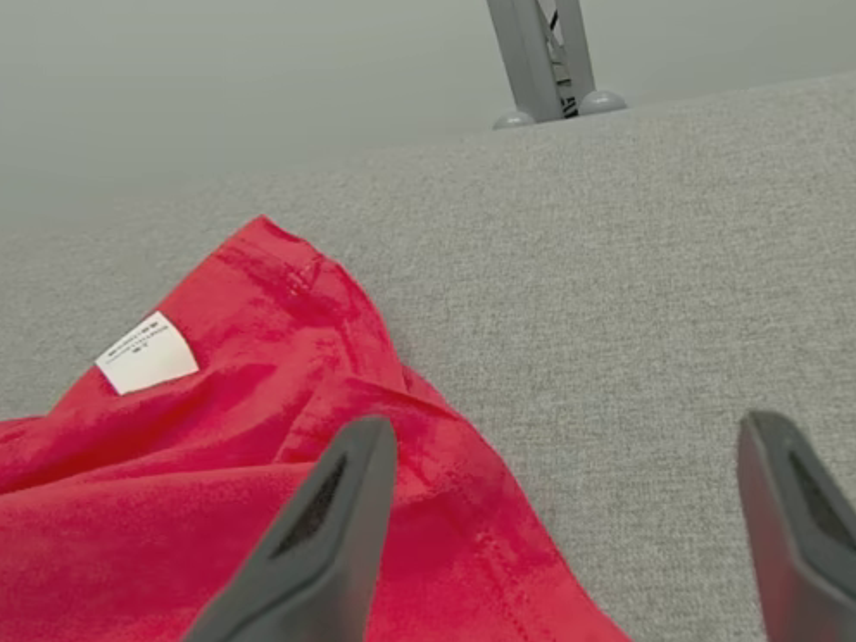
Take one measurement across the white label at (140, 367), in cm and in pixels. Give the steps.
True size ≈ 2.4 cm
Edge pixels: (115, 387), (181, 336)
Apparent size = √((181 - 115)² + (387 - 336)²) = 83 px
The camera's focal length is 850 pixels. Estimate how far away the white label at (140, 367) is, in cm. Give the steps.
Distance = focal length × true size / apparent size = 850 × 2.4 / 83 = 24.6 cm
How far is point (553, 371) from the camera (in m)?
0.245
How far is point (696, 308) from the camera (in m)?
0.254
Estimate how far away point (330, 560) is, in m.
0.080
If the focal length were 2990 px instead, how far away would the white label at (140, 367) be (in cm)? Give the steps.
Distance = focal length × true size / apparent size = 2990 × 2.4 / 83 = 86.5 cm
